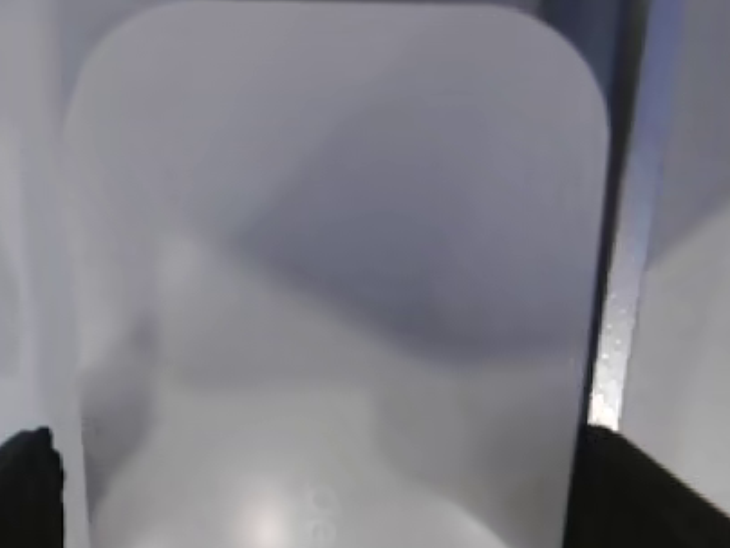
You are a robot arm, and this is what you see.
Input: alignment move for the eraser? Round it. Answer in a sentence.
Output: Move 0.00 m to the right and 0.03 m up.
